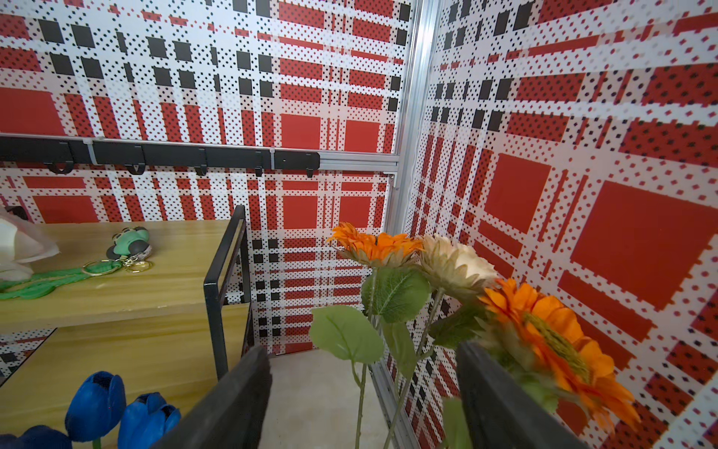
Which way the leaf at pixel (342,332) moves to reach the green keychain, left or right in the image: left.
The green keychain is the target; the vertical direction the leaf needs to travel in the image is up.
